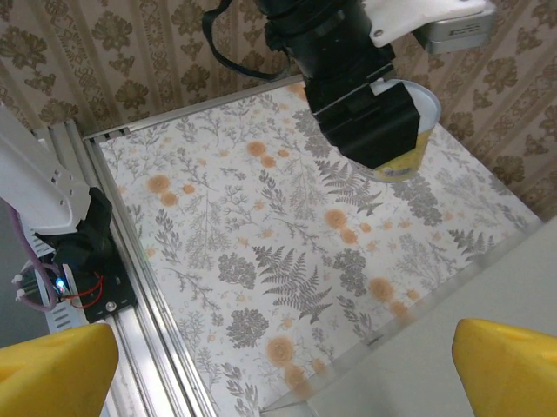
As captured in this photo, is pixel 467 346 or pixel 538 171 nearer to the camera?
pixel 467 346

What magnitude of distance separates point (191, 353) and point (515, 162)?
72.0 cm

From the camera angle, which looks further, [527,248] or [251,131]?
[251,131]

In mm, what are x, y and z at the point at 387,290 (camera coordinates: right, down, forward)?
(177, 137, 562)

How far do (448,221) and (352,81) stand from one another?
522 millimetres

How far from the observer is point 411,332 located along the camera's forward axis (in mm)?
178

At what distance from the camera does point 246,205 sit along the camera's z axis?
0.619 m

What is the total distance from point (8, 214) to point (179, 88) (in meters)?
0.411

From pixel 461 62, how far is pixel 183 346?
0.769 meters

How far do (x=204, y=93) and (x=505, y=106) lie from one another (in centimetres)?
64.9

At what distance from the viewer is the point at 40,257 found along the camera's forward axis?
0.526m

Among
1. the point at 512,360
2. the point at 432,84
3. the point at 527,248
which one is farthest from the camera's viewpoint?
the point at 432,84

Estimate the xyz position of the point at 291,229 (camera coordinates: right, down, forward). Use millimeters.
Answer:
(19, 38, 602)

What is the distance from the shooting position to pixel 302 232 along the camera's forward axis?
602mm

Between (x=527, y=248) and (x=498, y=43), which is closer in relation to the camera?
(x=527, y=248)

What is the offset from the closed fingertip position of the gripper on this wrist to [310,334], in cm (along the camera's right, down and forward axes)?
(4.3, 15.4, 41.8)

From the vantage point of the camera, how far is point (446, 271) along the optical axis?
0.594m

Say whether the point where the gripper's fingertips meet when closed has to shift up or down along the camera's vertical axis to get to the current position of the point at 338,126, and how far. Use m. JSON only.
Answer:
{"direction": "up", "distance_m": 0.093}

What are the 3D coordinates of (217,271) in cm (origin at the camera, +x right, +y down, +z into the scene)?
(-10.3, 10.2, 54.7)

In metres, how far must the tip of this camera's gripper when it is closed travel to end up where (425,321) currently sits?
0.120

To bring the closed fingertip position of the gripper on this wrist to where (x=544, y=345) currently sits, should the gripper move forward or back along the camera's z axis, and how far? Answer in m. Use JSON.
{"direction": "back", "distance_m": 0.021}

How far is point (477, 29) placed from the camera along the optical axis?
0.717ft

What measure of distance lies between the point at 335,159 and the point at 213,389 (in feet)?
1.547

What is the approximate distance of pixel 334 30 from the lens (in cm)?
20.8

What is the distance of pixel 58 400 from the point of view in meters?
0.071

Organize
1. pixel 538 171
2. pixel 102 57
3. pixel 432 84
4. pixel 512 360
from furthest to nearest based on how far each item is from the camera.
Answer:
pixel 432 84, pixel 538 171, pixel 102 57, pixel 512 360

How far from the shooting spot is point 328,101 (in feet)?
0.751
